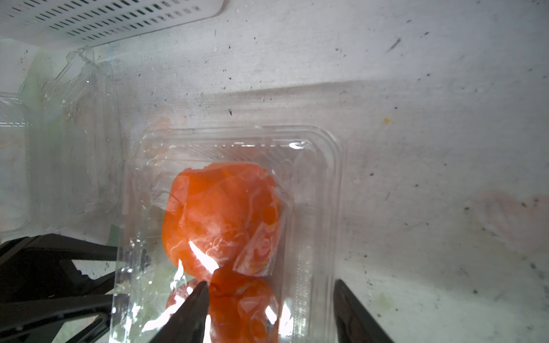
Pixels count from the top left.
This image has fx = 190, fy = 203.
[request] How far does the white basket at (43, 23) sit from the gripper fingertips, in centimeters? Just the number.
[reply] 34.2
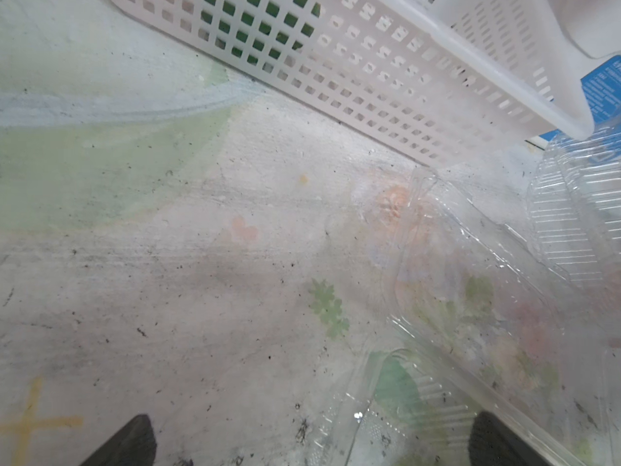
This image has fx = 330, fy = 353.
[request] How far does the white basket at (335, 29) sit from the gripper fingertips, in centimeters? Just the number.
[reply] 18.2
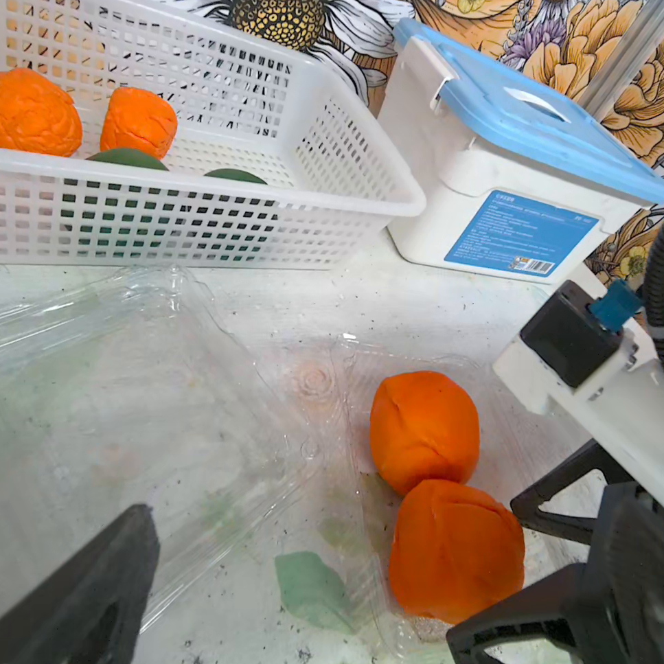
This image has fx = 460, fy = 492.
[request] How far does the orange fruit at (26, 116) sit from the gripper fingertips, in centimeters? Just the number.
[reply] 37.2
